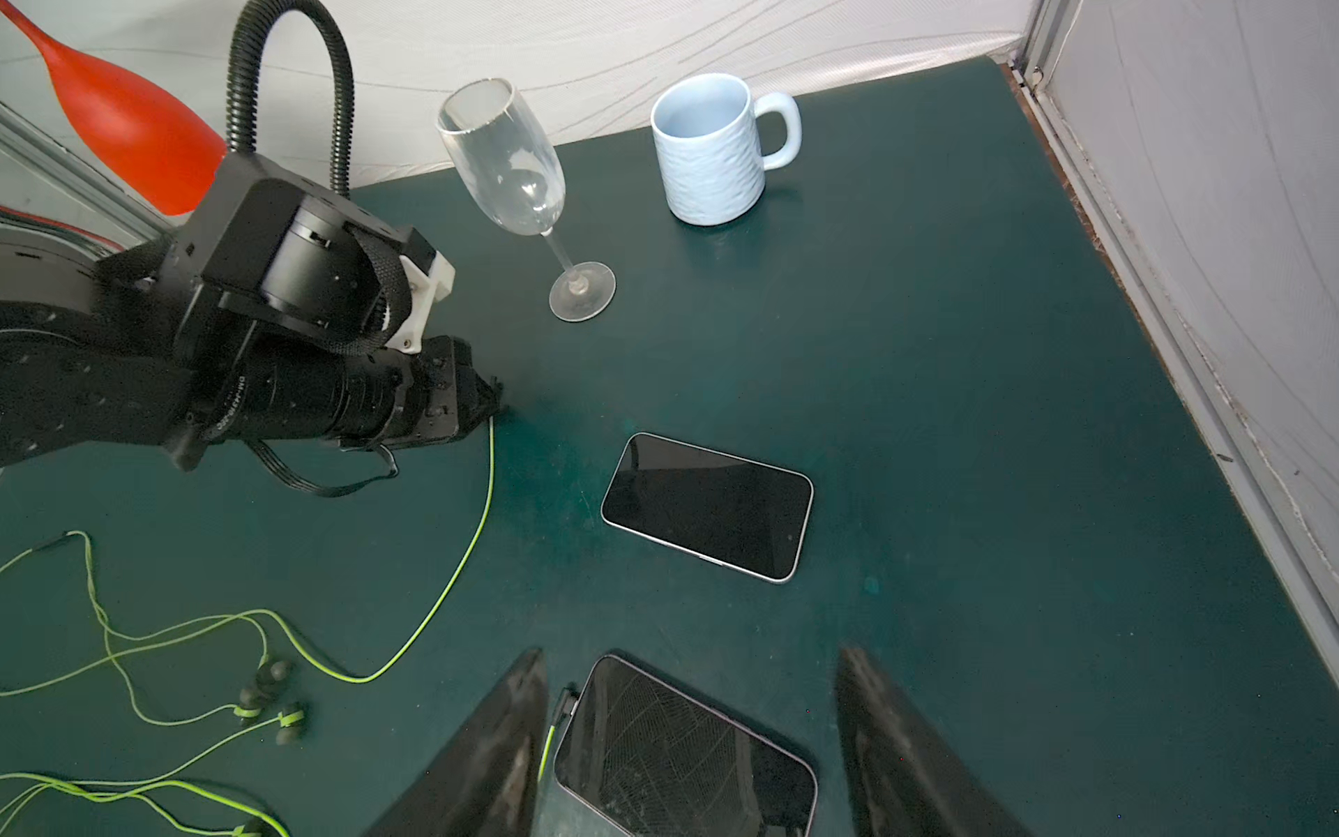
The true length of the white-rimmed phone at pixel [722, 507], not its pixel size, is 14.6 centimeters.
